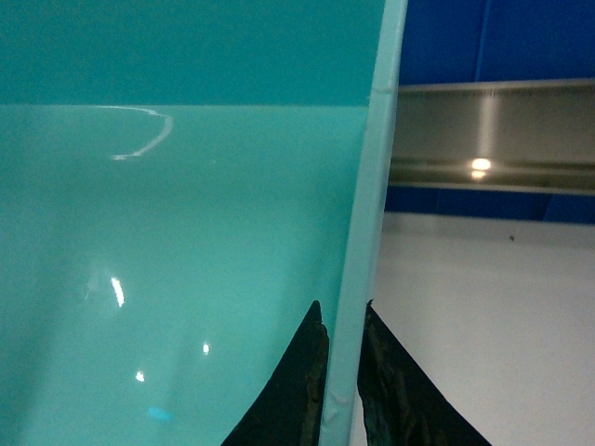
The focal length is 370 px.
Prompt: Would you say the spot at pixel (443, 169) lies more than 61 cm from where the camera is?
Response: No.

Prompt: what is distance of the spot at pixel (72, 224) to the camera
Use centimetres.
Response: ~19.7 cm.

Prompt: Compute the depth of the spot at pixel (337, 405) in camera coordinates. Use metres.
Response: ~0.070 m.

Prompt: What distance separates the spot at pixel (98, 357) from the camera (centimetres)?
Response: ~17.9 cm.

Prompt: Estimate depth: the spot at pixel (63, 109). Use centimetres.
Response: ~21.2 cm.

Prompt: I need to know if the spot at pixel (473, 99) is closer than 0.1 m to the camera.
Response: No.

